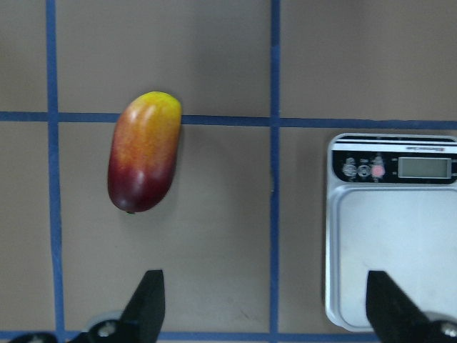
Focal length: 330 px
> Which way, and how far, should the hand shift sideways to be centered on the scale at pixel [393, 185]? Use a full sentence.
I need to move sideways to line up with the scale, and the move is 0.158 m to the right.
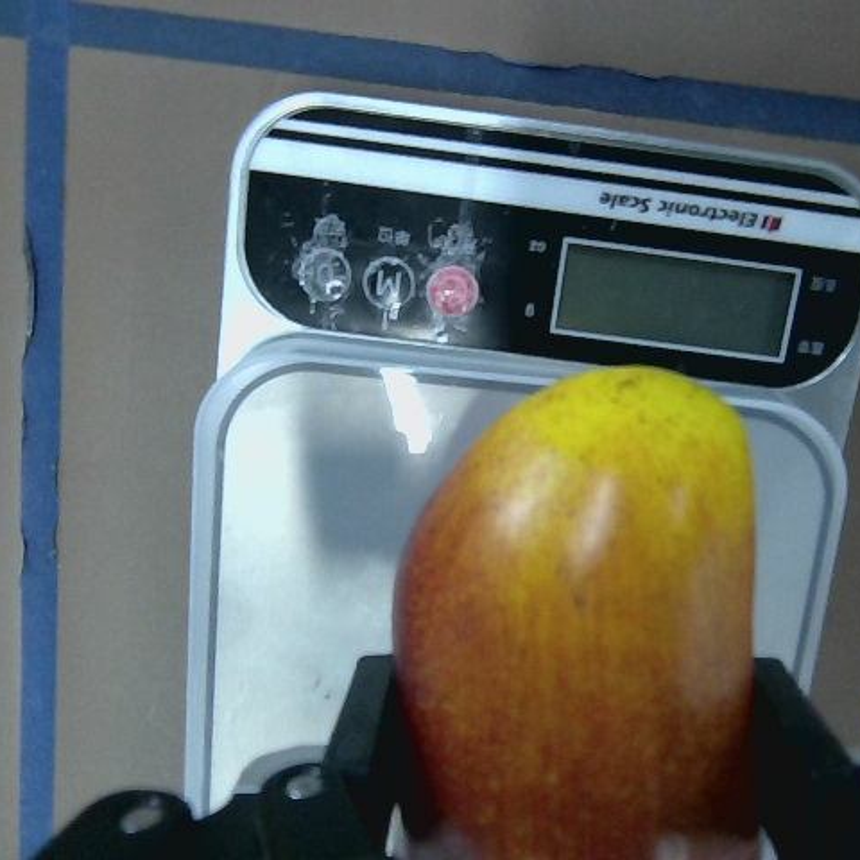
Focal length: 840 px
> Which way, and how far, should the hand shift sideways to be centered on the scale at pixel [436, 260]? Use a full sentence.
I need to move sideways to line up with the scale, and the move is 0.027 m to the left.
